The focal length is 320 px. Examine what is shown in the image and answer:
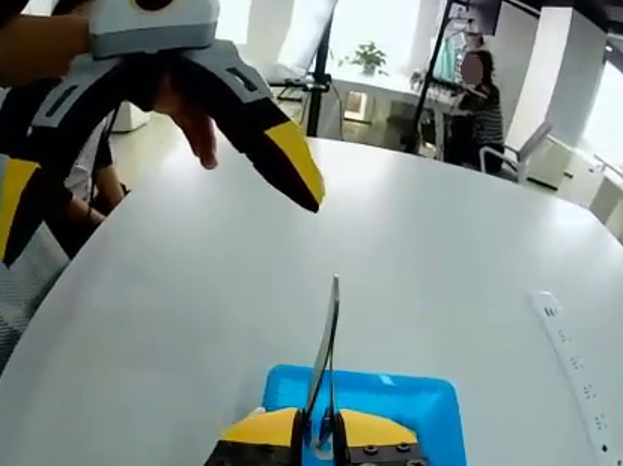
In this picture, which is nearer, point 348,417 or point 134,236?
point 348,417

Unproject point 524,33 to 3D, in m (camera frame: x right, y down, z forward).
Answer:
(2.729, -2.753, 2.878)

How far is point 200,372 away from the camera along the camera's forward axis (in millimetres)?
219

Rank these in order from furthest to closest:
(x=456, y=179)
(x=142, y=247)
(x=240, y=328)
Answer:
1. (x=456, y=179)
2. (x=142, y=247)
3. (x=240, y=328)

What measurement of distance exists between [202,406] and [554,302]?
443mm

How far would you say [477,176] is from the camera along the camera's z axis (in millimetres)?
694

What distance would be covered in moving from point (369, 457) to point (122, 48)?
0.723 feet

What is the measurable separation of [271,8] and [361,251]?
9.956 ft

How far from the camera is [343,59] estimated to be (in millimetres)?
2763

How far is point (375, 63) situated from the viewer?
272.6cm

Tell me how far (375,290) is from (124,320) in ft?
0.82

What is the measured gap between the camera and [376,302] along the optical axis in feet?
1.01

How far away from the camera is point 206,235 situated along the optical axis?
0.36 metres

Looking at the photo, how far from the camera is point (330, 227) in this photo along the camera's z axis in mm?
407

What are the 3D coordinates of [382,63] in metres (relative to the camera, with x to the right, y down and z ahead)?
(0.668, -1.661, 2.728)

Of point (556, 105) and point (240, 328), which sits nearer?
point (240, 328)

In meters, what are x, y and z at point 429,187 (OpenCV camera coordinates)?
(0.223, -0.091, 0.575)

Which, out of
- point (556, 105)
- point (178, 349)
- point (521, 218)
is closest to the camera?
point (178, 349)

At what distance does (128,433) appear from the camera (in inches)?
6.43

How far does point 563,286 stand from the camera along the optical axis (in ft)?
1.23

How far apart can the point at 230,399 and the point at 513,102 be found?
15.303 feet

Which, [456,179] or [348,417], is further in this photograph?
[456,179]

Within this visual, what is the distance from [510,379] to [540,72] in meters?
4.37
